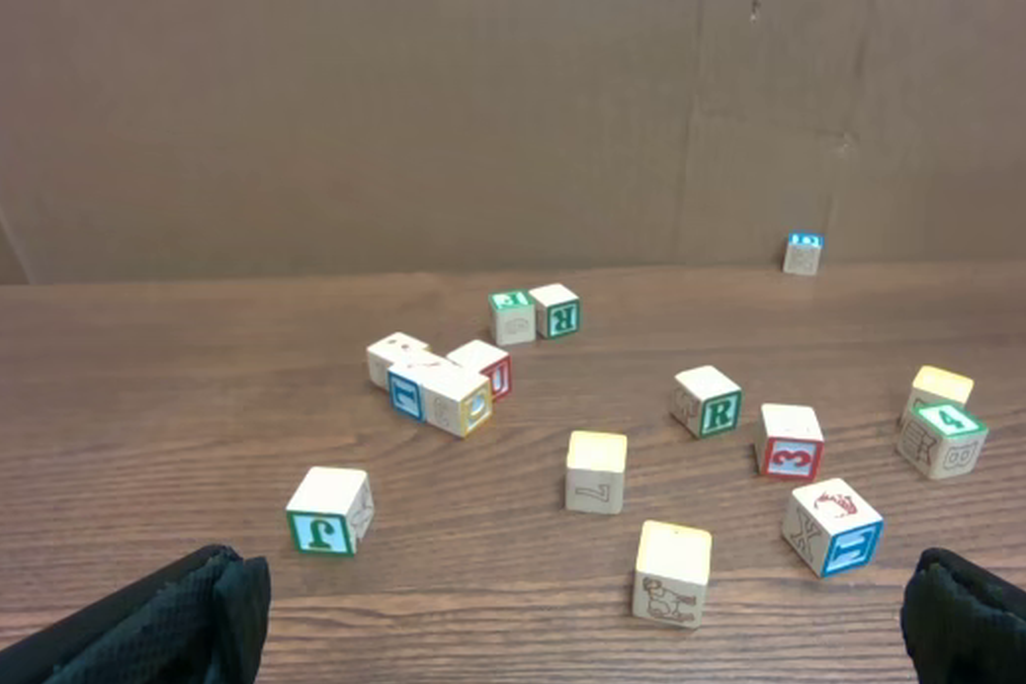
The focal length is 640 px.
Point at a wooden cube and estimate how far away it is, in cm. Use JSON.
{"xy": [333, 505], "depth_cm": 30.1}
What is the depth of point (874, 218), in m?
0.62
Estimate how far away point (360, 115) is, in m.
0.56
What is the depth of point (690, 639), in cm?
27.4
